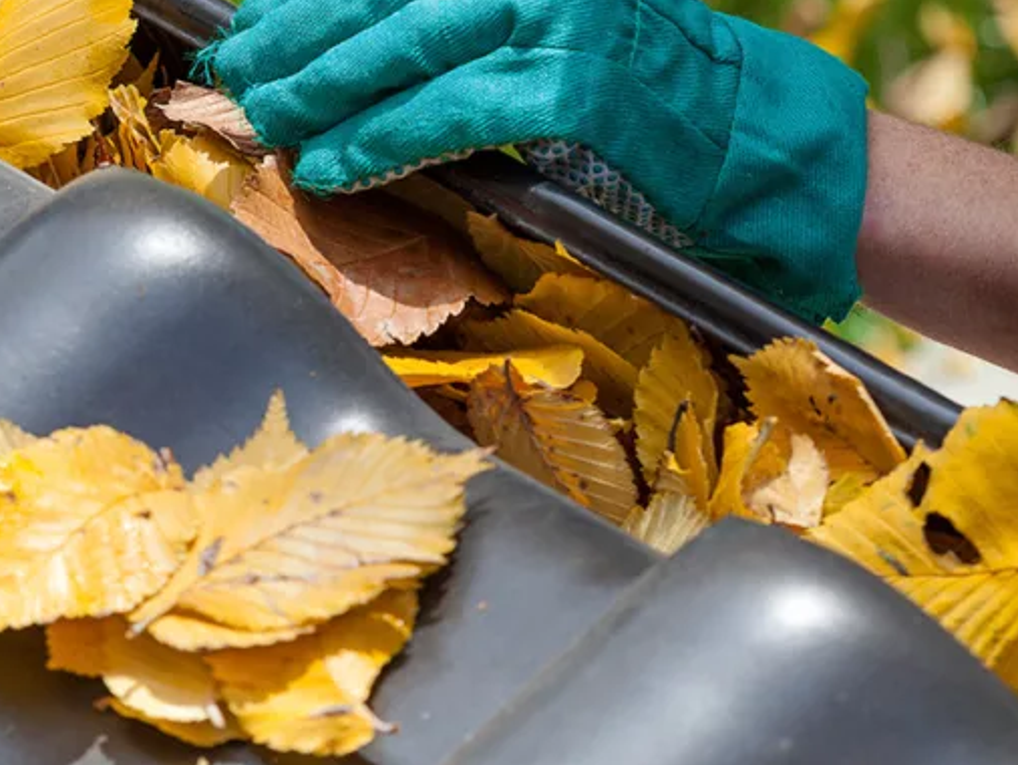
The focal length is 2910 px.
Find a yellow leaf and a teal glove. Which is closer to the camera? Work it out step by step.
Yellow leaf: pixel (316, 538), depth ≈ 77.2 cm
Teal glove: pixel (560, 89), depth ≈ 93.1 cm
Compare the depths: 77.2 < 93.1
Answer: yellow leaf
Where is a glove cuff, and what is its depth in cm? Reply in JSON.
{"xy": [791, 176], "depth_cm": 98.6}
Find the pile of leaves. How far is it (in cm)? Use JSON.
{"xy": [159, 556], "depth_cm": 77.3}
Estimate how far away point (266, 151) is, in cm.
96.3
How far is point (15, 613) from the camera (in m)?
0.765
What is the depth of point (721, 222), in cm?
97.6
